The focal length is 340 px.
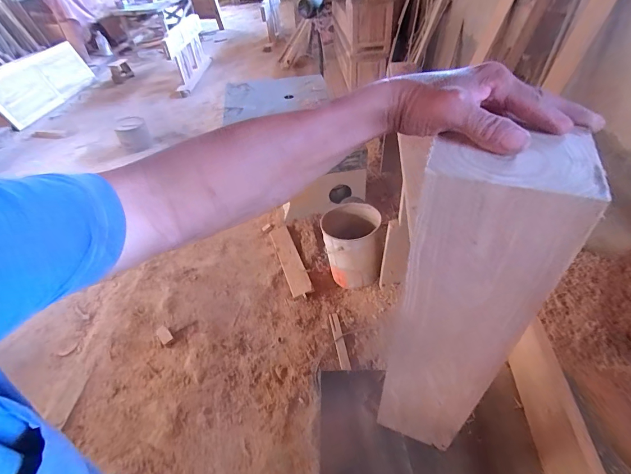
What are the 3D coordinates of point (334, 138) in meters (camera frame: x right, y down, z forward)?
(0.017, -0.090, 0.309)

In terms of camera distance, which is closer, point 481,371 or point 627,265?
point 481,371

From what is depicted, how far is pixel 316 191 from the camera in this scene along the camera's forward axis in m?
2.088

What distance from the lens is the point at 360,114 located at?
305 millimetres

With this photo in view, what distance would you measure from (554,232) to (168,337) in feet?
5.547

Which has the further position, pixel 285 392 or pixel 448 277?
pixel 285 392

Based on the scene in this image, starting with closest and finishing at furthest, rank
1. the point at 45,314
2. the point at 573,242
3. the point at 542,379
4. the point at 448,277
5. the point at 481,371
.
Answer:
1. the point at 573,242
2. the point at 448,277
3. the point at 481,371
4. the point at 542,379
5. the point at 45,314

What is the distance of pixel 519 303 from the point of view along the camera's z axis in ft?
0.961

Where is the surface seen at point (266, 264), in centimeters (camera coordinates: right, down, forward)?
(-28.7, 15.9, 197.0)

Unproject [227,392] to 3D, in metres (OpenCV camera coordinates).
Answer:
(-0.368, 0.649, 1.405)

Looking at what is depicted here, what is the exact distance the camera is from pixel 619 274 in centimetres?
102.5

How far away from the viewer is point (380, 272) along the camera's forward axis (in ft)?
5.738

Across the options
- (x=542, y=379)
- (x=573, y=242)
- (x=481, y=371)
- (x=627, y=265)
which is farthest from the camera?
(x=627, y=265)

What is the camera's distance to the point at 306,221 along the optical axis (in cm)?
214.8

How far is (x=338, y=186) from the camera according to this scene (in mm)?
2091

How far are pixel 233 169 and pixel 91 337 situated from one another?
6.082 ft

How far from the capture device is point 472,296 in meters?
0.312

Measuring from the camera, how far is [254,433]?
51.08 inches

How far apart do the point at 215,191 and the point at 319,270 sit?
159.2 centimetres

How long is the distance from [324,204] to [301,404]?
1.179 meters

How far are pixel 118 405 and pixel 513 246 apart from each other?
1.667 meters

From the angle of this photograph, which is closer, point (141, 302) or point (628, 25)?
point (628, 25)

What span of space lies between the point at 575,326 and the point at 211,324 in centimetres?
146.2
